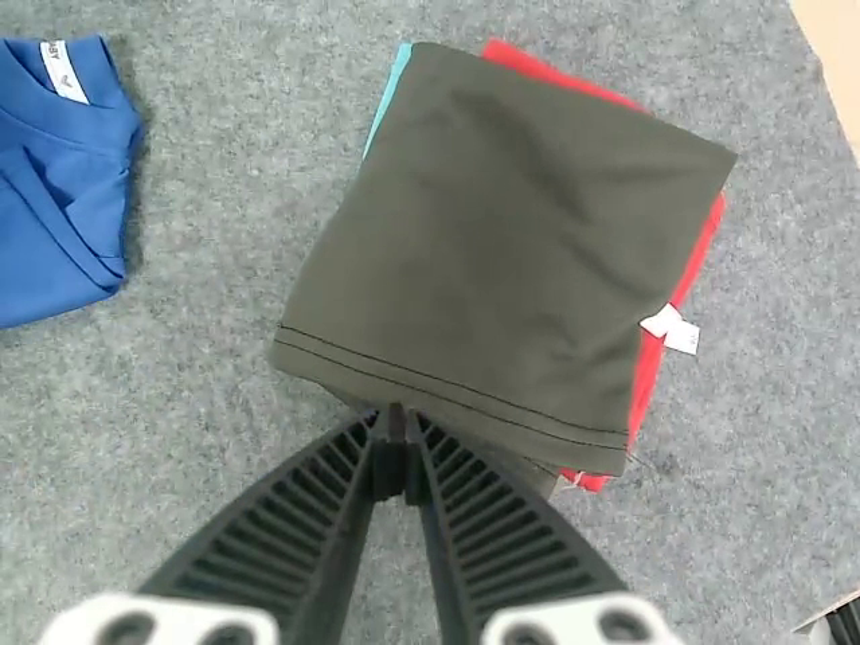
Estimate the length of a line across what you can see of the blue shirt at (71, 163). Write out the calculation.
Real size: about 12.9 cm
Edges: (71, 42), (71, 309)
Size in pixels = 309 - 42 = 267 px
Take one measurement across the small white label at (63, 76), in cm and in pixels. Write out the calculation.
Real size: about 3.1 cm
Edges: (50, 42), (73, 99)
Size in pixels = sqrt((73 - 50)^2 + (99 - 42)^2) = 61 px
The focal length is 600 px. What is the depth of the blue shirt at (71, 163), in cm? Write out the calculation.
Distance from the camera = focal length * real size / size in pixels = 600 * 12.9 / 267 = 29.0 cm
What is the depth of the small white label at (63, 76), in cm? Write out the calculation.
Distance from the camera = focal length * real size / size in pixels = 600 * 3.1 / 61 = 30.5 cm
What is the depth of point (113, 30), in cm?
31.0
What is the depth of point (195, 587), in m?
0.08
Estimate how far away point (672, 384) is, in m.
0.34
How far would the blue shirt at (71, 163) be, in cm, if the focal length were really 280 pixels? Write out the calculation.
Distance from the camera = focal length * real size / size in pixels = 280 * 12.9 / 267 = 13.5 cm
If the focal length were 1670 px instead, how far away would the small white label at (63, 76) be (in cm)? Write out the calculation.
Distance from the camera = focal length * real size / size in pixels = 1670 * 3.1 / 61 = 84.9 cm
